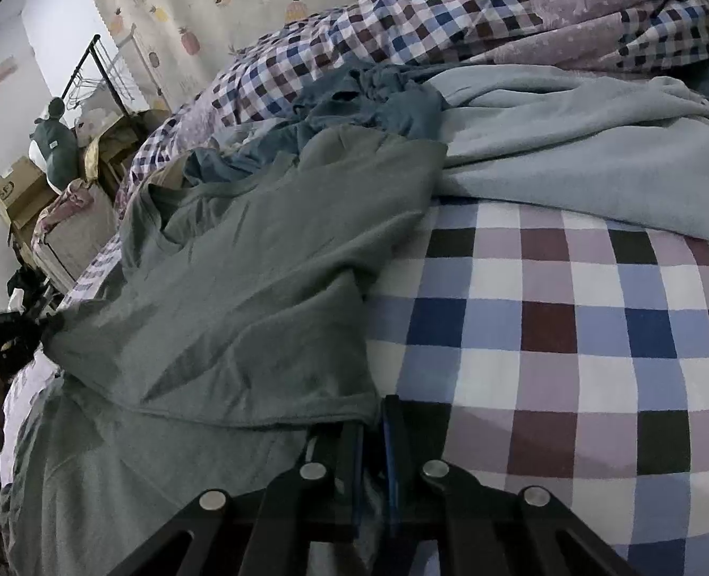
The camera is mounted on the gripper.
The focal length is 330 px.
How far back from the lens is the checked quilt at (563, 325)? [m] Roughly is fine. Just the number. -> 0.11
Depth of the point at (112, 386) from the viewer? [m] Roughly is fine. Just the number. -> 0.18
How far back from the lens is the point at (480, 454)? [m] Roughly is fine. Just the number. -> 0.09
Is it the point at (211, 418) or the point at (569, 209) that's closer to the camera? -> point at (211, 418)
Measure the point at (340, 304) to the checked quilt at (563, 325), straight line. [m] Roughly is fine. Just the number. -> 0.09
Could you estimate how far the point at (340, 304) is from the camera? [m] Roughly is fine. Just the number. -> 0.13
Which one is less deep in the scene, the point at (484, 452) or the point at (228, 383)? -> point at (484, 452)
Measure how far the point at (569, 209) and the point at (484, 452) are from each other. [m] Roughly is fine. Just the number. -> 0.14
